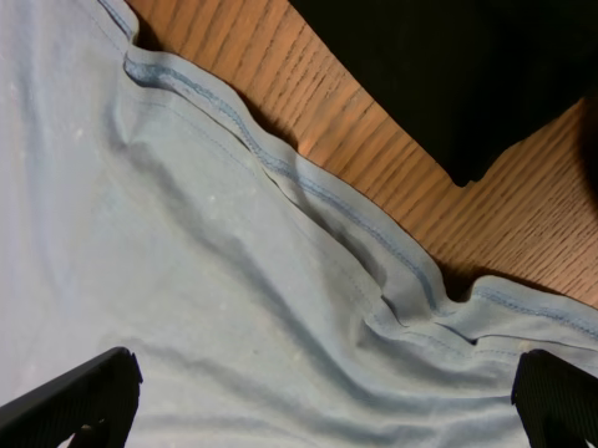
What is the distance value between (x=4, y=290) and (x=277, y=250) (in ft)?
0.679

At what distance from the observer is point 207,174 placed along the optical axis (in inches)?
8.85

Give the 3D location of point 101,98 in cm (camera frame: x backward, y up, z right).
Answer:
(-22.5, 6.8, -10.7)

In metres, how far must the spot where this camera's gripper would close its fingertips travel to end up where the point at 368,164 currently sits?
0.127

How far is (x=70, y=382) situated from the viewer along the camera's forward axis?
0.246 feet

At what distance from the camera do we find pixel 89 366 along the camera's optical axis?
0.083 m

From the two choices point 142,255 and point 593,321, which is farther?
point 142,255

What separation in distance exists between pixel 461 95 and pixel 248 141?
0.344ft

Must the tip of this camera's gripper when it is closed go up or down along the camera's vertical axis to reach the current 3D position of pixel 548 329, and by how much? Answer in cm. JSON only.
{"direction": "down", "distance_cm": 2.0}

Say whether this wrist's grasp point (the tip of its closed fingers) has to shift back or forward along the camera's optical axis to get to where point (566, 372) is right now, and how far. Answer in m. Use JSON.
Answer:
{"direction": "back", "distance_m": 0.020}

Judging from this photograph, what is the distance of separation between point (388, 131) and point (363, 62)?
34 mm

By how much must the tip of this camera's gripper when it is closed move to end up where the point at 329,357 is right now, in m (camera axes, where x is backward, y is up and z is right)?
(-0.145, -0.045, 0.012)

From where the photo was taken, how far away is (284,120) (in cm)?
20.5

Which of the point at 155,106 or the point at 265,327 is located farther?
the point at 265,327

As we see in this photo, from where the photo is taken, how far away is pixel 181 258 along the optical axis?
0.246 m

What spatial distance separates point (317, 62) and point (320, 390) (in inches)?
7.40

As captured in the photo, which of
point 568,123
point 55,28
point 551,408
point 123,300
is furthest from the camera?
point 123,300

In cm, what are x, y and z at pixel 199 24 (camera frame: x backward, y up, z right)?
(-20.1, 9.9, -4.8)

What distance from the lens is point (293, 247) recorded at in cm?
22.5

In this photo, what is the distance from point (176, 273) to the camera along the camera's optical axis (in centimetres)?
25.1

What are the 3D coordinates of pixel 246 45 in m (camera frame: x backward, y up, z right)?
(-0.198, 0.087, -0.026)

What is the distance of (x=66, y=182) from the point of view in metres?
0.251

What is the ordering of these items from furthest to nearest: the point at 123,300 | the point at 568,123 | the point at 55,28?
the point at 123,300
the point at 55,28
the point at 568,123

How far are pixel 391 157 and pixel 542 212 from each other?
7.7 centimetres

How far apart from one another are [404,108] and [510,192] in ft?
0.212

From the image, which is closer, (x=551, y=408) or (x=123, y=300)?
(x=551, y=408)

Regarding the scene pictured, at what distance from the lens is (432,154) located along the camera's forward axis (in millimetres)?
189
